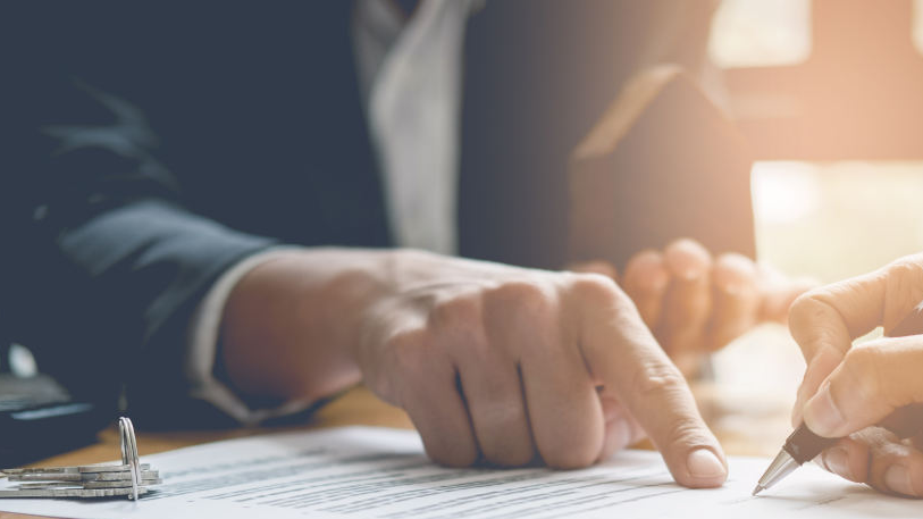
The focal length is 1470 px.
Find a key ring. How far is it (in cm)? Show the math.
Pixel: (131, 454)
Opposite edges: (124, 417), (137, 500)
Span in the image = √((137 − 124)² + (500 − 417)²) = 84 px
Real span ≈ 2.2 cm
Distance = focal length × real span / span in the image = 1470 × 2.2 / 84 = 38.5 cm
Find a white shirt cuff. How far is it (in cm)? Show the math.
Pixel: (211, 343)
Opposite edges: (221, 274), (233, 418)
Span in the image = √((233 − 221)² + (418 − 274)²) = 144 px
Real span ≈ 5.3 cm
Distance = focal length × real span / span in the image = 1470 × 5.3 / 144 = 54.1 cm
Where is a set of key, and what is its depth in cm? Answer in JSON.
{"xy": [83, 477], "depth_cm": 39.1}
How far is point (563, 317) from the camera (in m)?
0.434
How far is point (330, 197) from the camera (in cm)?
71.7
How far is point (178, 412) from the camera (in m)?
0.551
